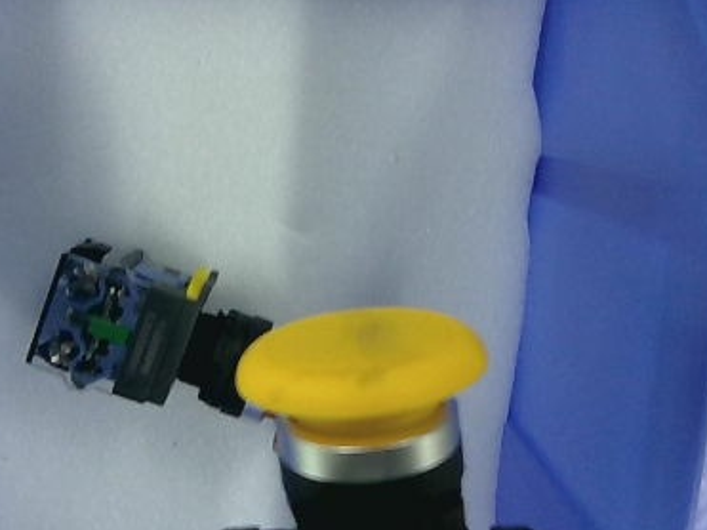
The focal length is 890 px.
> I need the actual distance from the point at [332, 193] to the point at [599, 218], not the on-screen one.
The direct distance between the point at [332, 193] and the point at [599, 218] works out to 7.8cm.
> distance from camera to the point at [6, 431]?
Seen from the camera, the point at [6, 431] lies at a depth of 26.5cm.
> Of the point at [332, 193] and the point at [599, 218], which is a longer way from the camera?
Between the point at [332, 193] and the point at [599, 218], the object deeper in the scene is the point at [332, 193].
